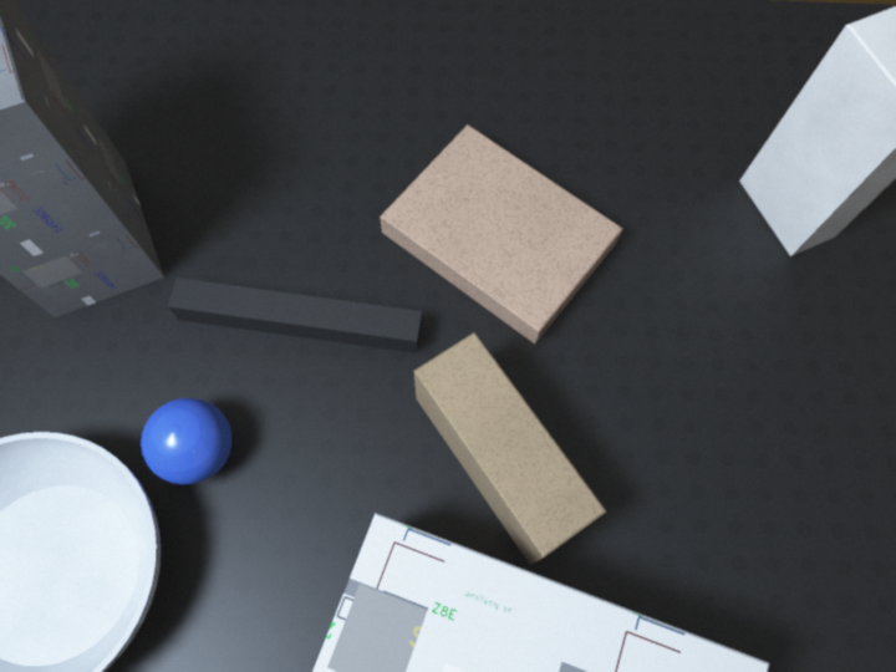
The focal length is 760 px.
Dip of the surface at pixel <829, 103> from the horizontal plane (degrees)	90 degrees
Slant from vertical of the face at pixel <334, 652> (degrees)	90 degrees
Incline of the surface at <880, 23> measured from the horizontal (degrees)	0 degrees
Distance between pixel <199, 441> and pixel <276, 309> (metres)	0.075 meters
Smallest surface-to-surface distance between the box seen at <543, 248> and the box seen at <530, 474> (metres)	0.029 meters
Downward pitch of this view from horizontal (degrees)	69 degrees
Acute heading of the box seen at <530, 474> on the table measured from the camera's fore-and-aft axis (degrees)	36 degrees
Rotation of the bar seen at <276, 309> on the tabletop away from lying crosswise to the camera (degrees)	8 degrees
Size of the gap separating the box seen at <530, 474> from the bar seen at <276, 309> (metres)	0.019 meters
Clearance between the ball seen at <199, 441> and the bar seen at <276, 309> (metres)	0.044 meters
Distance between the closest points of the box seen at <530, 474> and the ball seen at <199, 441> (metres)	0.086 meters
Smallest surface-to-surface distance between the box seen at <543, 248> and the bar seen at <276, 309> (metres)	0.027 meters
